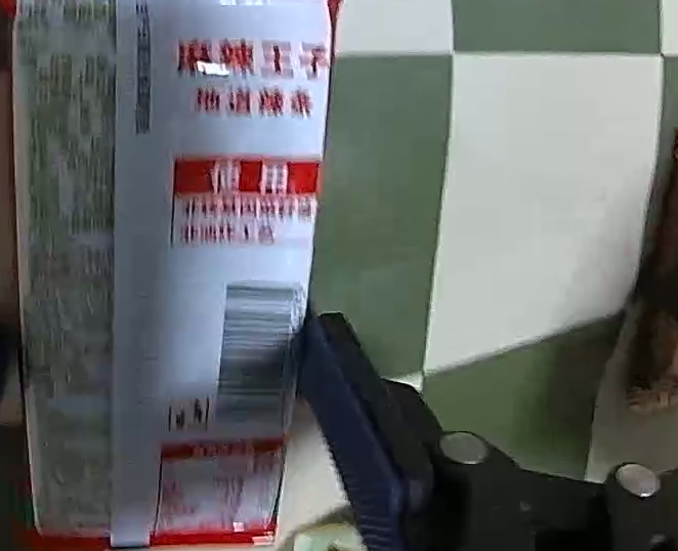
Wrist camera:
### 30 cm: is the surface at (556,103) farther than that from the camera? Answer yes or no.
no

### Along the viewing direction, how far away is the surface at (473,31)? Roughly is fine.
Approximately 15 cm.

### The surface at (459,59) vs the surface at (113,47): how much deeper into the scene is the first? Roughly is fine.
Close to 5 cm.

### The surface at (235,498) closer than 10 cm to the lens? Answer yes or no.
no

